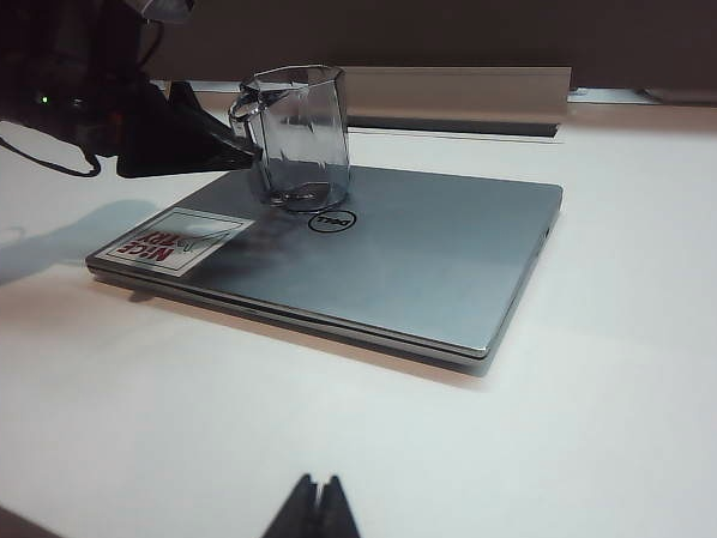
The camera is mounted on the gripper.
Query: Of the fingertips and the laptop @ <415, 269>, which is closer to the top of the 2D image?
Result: the laptop @ <415, 269>
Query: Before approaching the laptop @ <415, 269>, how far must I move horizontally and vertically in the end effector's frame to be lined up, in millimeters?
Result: right 33 millimeters / down 102 millimeters
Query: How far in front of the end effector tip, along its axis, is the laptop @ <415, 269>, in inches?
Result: 10.2 inches
